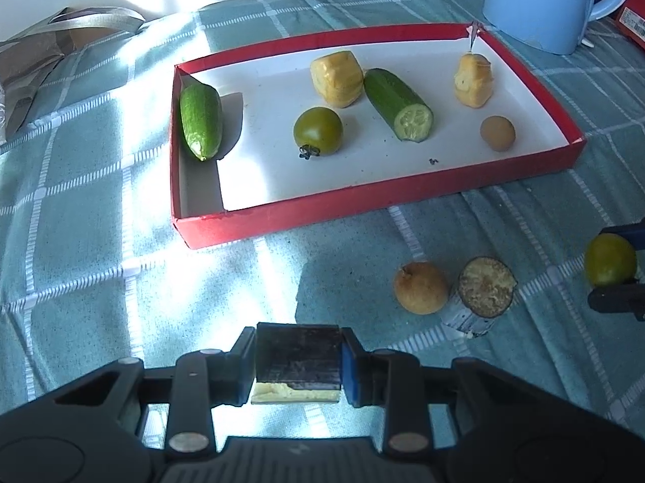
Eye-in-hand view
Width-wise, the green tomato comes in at 3.5 cm.
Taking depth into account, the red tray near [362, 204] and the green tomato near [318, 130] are 6.0 cm apart.
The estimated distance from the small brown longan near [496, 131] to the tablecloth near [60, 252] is 34.3 cm.
